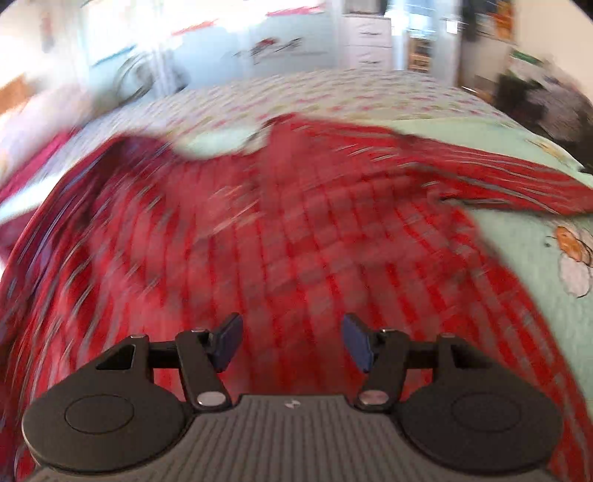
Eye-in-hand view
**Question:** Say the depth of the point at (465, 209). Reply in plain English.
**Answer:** It's 9.6in away.

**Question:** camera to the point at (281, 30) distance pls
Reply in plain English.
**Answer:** It's roughly 58.0in from the lens.

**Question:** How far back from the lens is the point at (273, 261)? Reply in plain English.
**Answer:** Depth: 8.9in.

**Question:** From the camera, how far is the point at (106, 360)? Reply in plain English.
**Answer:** I'd estimate 2.8in.

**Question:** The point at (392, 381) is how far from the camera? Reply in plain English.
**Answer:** I'd say 2.6in.

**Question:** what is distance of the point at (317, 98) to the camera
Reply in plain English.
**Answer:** About 23.3in from the camera.

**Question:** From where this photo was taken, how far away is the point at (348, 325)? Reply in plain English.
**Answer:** It's 4.8in away.

